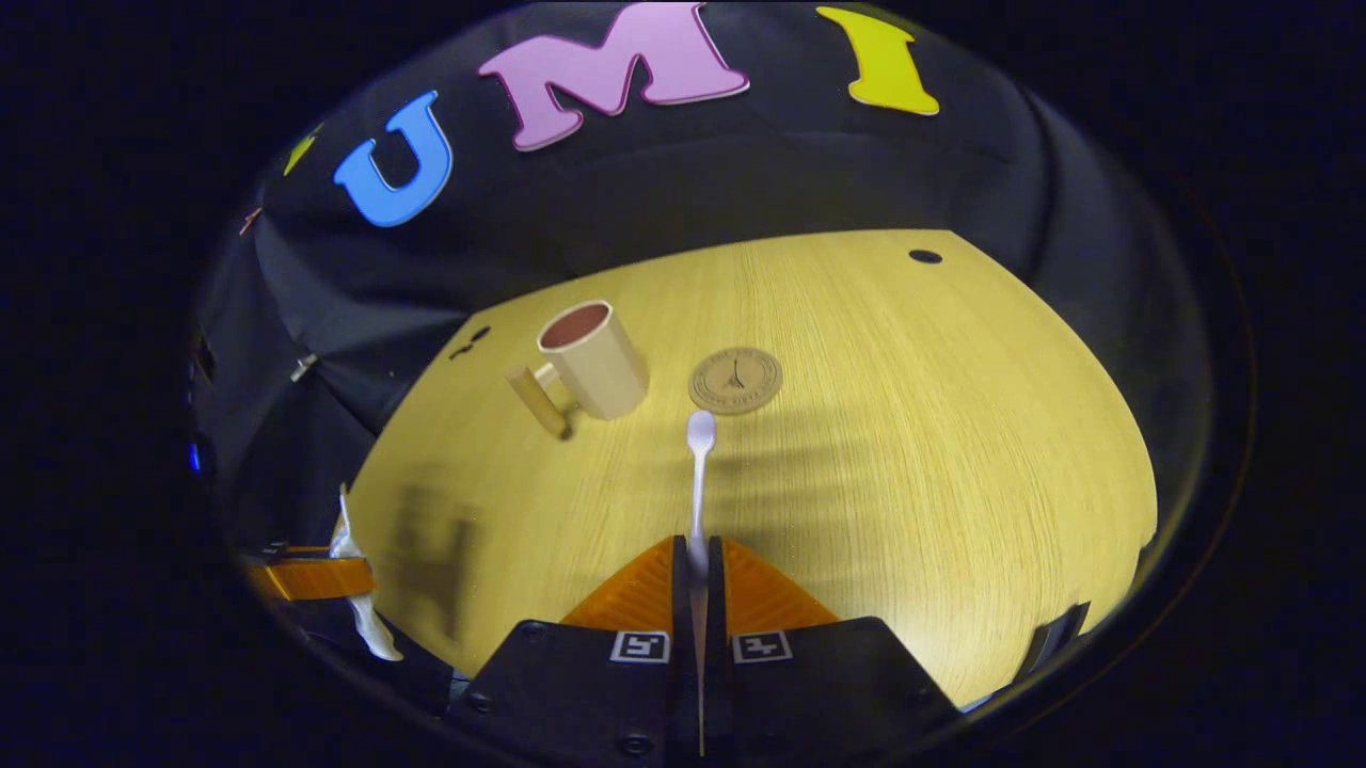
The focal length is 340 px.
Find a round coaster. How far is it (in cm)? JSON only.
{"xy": [737, 377], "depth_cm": 32.6}
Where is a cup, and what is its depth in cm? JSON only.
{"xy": [594, 361], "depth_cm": 28.5}
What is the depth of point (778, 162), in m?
0.396
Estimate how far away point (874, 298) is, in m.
0.355
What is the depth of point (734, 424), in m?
0.288
